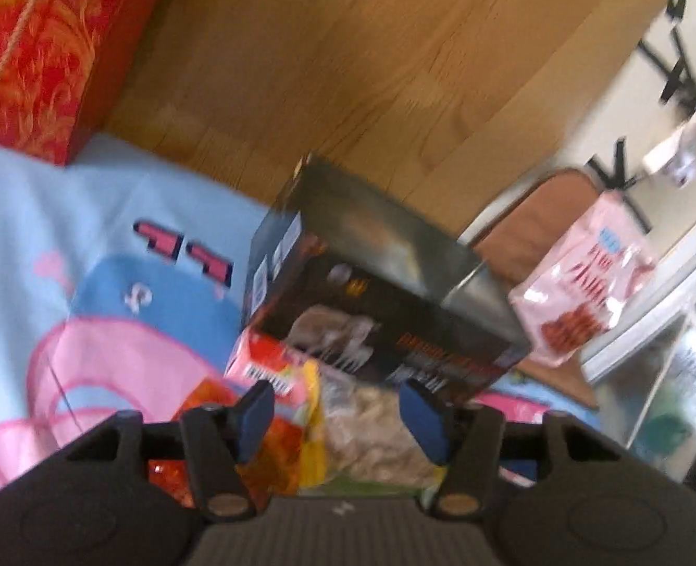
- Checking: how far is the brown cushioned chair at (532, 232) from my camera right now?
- approximately 45.7cm
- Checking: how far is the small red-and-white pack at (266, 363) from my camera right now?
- approximately 19.7cm
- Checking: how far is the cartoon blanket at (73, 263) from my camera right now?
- approximately 18.1cm
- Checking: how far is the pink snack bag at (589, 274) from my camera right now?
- approximately 40.1cm
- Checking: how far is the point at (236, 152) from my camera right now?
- approximately 35.0cm
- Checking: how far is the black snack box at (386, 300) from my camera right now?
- approximately 21.5cm
